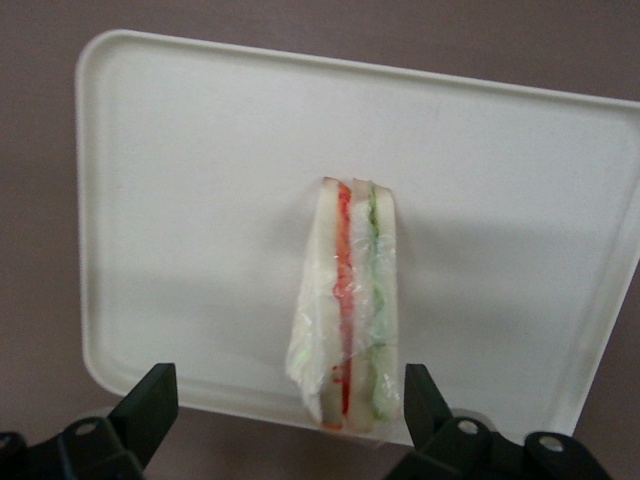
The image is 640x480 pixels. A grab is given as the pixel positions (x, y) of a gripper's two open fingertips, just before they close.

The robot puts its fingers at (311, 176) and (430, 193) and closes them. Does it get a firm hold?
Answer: No

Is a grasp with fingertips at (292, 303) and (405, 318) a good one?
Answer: Yes

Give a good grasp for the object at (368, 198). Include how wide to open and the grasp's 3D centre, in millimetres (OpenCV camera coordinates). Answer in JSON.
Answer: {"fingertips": [[285, 292], [414, 313]], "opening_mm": 81, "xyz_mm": [16, 36, 241]}

